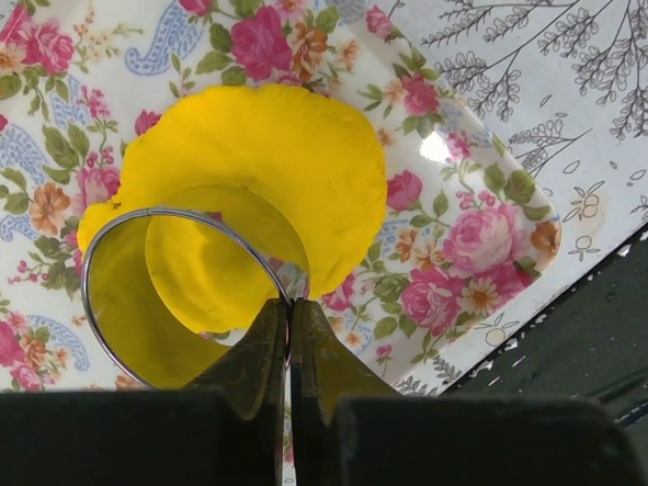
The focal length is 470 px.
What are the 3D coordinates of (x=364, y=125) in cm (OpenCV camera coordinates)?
(1.5, -4.4, 17.8)

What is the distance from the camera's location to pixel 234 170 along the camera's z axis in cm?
18.8

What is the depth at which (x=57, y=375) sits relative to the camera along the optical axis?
0.239m

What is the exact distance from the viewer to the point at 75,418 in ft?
0.102

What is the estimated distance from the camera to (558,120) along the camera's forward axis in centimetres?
17.9

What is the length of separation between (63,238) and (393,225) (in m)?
0.153

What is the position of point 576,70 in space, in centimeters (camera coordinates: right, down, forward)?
(9.1, -6.2, 17.4)

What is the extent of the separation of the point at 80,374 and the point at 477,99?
0.228 m

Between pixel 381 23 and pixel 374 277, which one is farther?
pixel 374 277

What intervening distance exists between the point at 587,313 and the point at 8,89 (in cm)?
26.0

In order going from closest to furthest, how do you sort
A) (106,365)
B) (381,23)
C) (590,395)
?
(381,23) → (590,395) → (106,365)

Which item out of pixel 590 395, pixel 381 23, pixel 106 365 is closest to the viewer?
pixel 381 23

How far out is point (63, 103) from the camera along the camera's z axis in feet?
0.651

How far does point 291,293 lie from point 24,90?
15.5 centimetres

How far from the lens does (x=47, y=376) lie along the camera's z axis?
9.45 inches

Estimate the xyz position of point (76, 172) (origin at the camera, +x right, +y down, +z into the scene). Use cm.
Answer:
(-11.1, -3.1, 20.6)

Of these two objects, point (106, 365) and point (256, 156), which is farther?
point (106, 365)

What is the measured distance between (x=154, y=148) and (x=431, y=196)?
115 millimetres

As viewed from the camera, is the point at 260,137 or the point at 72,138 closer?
the point at 260,137

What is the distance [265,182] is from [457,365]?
0.381 ft

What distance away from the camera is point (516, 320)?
20.2 cm

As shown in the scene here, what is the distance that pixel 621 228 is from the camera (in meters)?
0.186

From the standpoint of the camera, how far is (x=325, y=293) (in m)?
0.202
